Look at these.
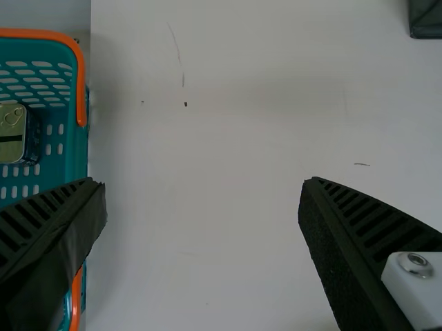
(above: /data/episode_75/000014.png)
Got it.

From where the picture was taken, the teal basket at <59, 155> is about 47.7 centimetres away.
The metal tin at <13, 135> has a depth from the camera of 43.0 centimetres.
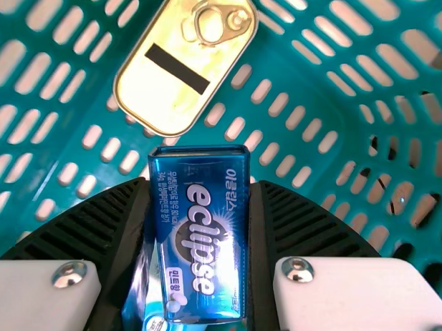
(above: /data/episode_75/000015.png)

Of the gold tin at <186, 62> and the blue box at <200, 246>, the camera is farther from the gold tin.
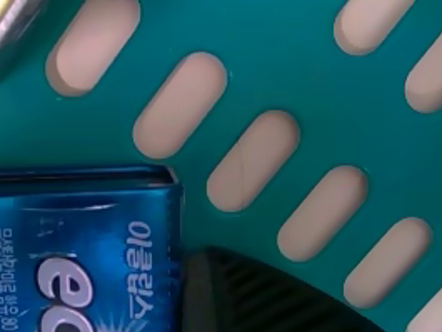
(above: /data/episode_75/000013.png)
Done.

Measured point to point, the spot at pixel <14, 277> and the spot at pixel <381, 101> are 7.4 centimetres apart.
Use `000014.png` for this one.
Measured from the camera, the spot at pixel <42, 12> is 46.6 centimetres away.
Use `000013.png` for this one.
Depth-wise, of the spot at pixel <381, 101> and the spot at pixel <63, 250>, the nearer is the spot at pixel <63, 250>.
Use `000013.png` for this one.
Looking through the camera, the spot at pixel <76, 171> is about 11.6 centimetres away.
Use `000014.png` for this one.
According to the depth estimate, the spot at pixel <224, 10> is 40.2 centimetres from the camera.
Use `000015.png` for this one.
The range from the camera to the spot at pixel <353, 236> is 8.6 centimetres.
